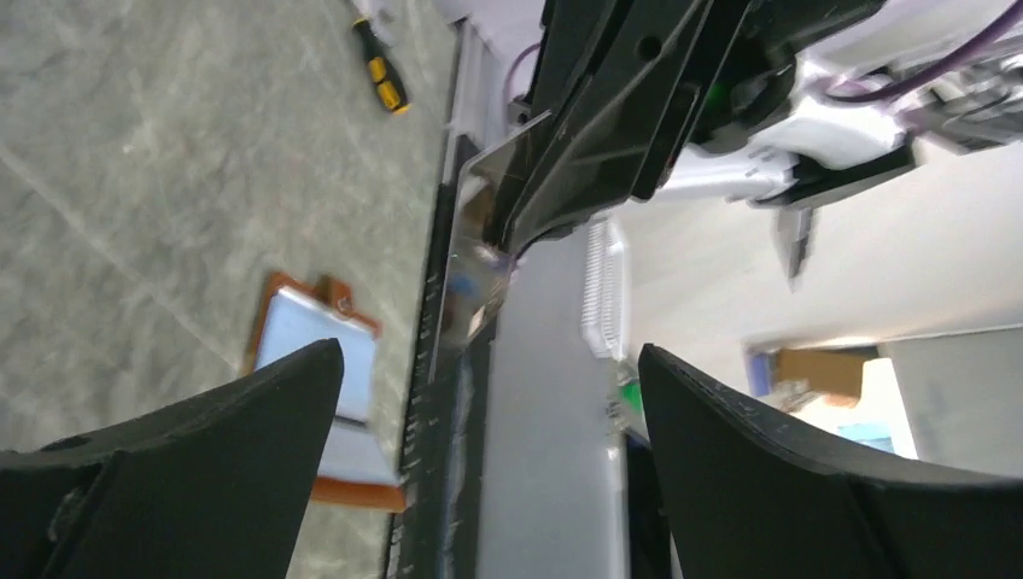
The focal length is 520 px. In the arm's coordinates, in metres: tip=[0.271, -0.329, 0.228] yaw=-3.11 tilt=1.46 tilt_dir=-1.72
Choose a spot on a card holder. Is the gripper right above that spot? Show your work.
Card holder: pixel (298, 328)
Going straight down, the gripper lands at: (117, 429)
Offset right in the picture ≈ 0.081 m
Offset up in the picture ≈ 0.080 m
Picture right, in the arm's axes = (cos(yaw), sin(yaw)) = (cos(-3.11), sin(-3.11)) = (-1.000, -0.032)
Picture up, in the arm's axes = (-sin(yaw), cos(yaw)) = (0.032, -1.000)
Move = offset right * picture right + offset up * picture up = 0.081 * (-1.000, -0.032) + 0.080 * (0.032, -1.000) = (-0.078, -0.083) m
Goal = tip + move = (0.271, -0.329) + (-0.078, -0.083) = (0.193, -0.412) m
Distance to move = sqrt((-0.078)^2 + (-0.083)^2) = 0.114 m
Lined up (within 0.02 m)? 0.114 >= 0.02, so no
